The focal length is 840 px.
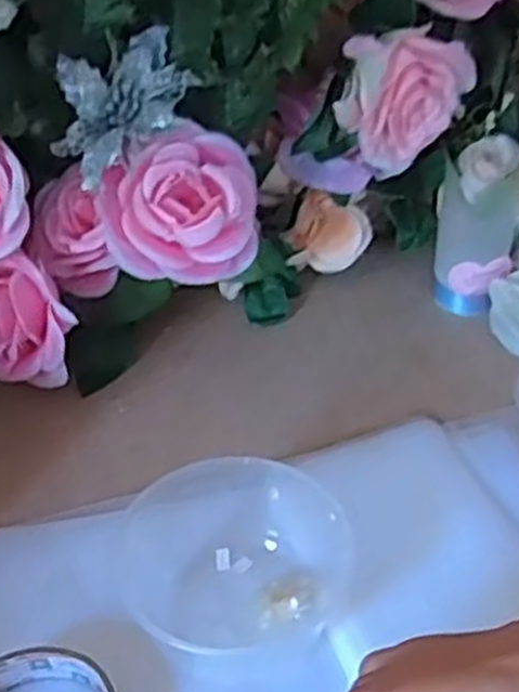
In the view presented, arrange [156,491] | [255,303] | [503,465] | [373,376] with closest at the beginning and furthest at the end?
[156,491] < [503,465] < [373,376] < [255,303]

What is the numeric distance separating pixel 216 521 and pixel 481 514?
150 mm

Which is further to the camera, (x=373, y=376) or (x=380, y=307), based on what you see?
(x=380, y=307)

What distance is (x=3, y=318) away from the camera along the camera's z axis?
51.0 cm

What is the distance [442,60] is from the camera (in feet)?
1.550

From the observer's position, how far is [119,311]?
22.75 inches

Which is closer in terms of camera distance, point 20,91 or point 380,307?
point 20,91

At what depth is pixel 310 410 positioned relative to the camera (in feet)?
1.755

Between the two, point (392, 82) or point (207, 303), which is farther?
point (207, 303)

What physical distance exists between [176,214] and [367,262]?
0.222 meters

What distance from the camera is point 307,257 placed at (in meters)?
0.625

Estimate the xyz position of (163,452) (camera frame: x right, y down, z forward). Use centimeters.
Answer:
(-5.8, 6.6, 52.5)

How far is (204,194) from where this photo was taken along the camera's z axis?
49.4 centimetres

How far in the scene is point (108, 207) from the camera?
1.612 ft

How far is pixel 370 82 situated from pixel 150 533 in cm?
28.0

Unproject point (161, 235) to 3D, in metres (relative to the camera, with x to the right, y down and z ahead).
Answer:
(-0.053, -0.060, 0.488)

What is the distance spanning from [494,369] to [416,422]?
0.084 meters

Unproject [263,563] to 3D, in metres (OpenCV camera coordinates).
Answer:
(0.003, 0.118, 0.450)

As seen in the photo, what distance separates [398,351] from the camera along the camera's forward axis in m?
0.589

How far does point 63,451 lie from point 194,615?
161 mm

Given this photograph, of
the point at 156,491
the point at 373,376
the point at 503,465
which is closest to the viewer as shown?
the point at 156,491

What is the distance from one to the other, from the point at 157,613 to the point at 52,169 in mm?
275

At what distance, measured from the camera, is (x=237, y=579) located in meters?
0.445
